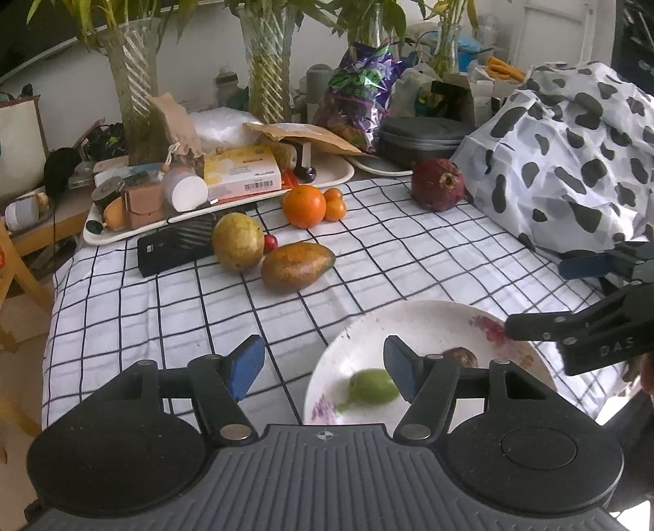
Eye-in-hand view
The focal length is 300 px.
- Judging by the image, how wide do you think the yellow round fruit located at <237, 241> is? Roughly is fine. Spell it out.
- five centimetres
- Distance from camera: which is greater, the purple bag or the dark red fruit located at <437, 189>?
- the purple bag
- How long would a straight line from the dark red fruit located at <437, 189> to the brown mango located at <296, 266> be? Roughly is fine. Spell it out.
- twenty-three centimetres
